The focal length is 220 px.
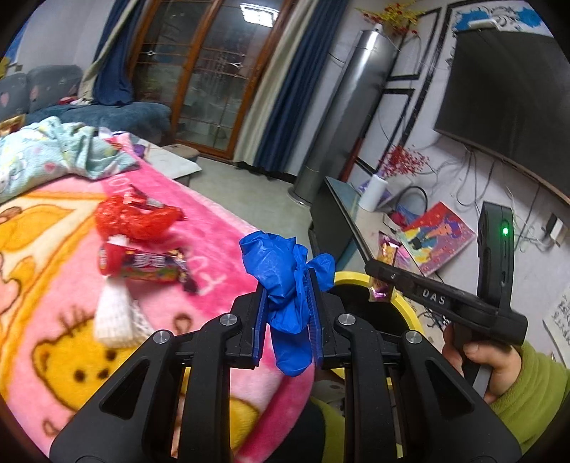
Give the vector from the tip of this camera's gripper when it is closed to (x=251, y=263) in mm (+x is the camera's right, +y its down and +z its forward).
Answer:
(-18, -15, -13)

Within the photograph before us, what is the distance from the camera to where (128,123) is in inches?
47.88

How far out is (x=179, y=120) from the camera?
2155 mm

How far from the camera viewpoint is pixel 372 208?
1.160 meters

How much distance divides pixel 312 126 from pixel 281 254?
7.345 feet

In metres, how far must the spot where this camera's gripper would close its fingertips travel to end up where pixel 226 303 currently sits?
0.148

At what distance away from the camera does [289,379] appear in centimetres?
23.1

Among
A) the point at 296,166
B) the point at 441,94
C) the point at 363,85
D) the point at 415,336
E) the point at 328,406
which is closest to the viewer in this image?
the point at 415,336

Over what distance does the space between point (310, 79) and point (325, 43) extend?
43.5cm

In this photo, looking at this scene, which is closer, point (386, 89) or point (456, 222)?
point (456, 222)

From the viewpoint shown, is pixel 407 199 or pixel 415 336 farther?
pixel 407 199

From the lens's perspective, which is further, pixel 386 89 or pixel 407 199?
pixel 386 89

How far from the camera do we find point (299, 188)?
205.1 cm

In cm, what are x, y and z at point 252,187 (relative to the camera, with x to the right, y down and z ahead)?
(-29.5, -35.9, 197.0)

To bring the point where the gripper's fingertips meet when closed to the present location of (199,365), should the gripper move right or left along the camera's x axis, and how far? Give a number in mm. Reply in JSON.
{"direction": "left", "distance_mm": 25}

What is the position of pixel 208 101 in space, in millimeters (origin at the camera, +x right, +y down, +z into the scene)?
(-860, -1414, 2084)

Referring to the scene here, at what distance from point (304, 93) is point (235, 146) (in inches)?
36.87

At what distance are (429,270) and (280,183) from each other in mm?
1772

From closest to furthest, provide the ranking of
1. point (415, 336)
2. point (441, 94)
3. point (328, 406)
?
1. point (415, 336)
2. point (328, 406)
3. point (441, 94)

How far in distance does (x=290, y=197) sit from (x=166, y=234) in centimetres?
181.3

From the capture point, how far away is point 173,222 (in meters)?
0.264

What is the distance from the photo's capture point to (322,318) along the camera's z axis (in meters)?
0.077

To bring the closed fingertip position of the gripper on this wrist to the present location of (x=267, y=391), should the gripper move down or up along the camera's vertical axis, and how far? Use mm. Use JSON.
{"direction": "down", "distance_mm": 131}

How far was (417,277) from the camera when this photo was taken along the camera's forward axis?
15.3 centimetres

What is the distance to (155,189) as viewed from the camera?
392 millimetres

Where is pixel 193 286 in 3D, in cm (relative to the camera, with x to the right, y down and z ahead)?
(-11.0, 7.2, 24.3)

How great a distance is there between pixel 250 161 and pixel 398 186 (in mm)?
1444
